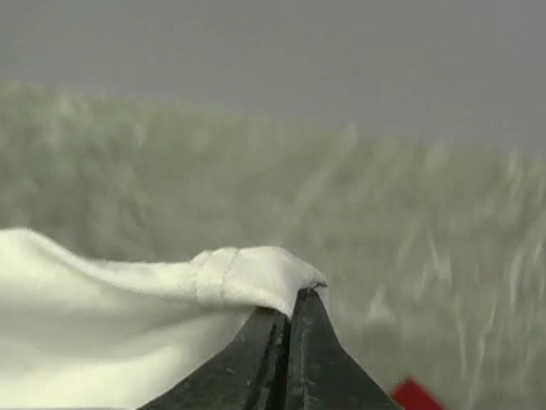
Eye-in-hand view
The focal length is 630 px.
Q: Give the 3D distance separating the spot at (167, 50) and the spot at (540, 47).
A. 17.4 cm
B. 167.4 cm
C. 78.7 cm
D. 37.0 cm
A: D.
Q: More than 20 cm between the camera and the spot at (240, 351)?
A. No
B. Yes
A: A.
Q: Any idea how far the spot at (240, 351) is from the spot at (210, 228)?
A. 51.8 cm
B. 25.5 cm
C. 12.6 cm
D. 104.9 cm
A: A.
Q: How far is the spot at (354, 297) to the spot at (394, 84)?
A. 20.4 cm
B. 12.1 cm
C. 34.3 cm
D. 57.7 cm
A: A.
